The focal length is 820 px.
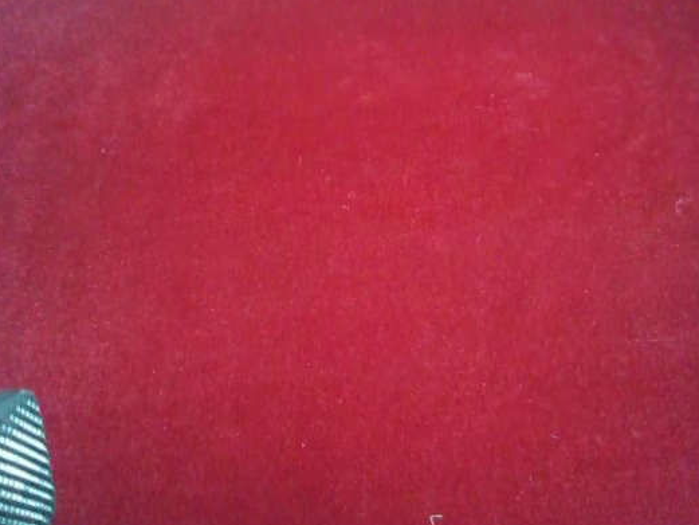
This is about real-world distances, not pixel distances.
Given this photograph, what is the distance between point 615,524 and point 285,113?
0.282 m

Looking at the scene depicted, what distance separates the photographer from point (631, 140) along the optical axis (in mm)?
471

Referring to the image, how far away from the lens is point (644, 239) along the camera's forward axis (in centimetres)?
43.4

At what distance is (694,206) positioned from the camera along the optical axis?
44.5 centimetres

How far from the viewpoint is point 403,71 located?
501 millimetres

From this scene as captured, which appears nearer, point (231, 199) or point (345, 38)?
point (231, 199)

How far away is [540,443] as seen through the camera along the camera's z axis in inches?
14.70

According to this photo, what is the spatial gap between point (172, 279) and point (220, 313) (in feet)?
0.108

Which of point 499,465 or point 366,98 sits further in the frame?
point 366,98

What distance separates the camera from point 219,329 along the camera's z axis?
0.405 m

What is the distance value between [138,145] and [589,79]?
0.890 feet

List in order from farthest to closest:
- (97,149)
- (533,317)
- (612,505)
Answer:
(97,149), (533,317), (612,505)

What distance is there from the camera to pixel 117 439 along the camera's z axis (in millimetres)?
375

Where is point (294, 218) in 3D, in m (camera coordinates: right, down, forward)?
(-0.030, -0.024, 0.441)

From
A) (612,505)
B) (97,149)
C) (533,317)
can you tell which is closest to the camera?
(612,505)

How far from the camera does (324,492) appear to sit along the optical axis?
0.362 m

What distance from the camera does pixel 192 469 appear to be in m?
0.368

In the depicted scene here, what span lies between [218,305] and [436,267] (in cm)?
11.3

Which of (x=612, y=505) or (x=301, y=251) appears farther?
(x=301, y=251)

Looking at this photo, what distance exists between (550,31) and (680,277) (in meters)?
0.189

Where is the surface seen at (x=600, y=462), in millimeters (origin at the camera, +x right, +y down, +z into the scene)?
(112, 89, 369)

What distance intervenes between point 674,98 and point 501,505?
27.3 cm

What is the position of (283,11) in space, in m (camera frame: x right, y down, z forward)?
(-0.043, -0.163, 0.530)
